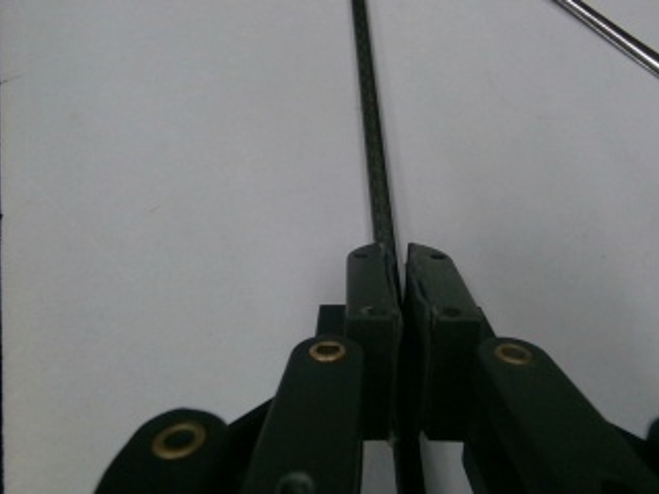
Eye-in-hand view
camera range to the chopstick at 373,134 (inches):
5.1
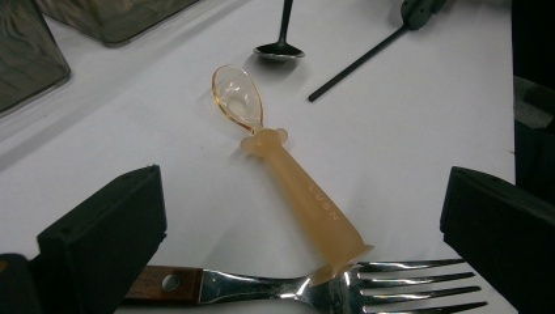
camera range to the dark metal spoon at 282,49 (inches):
8.0
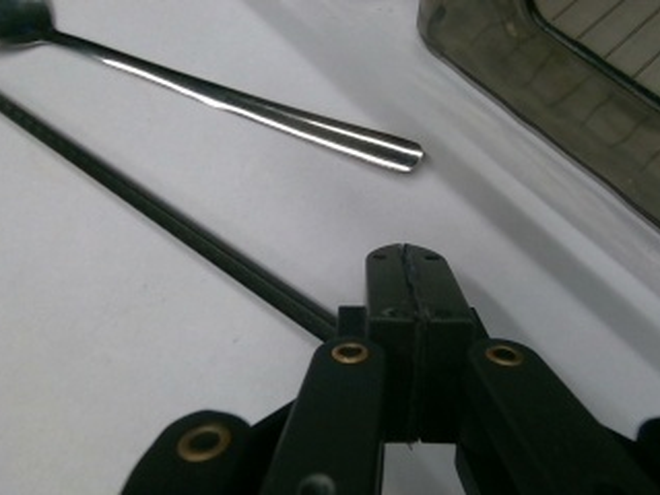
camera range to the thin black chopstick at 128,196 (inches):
5.1
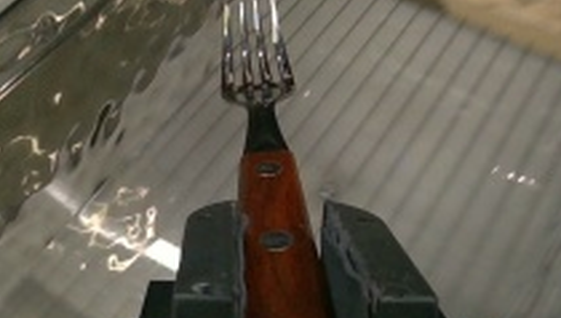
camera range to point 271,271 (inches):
3.8
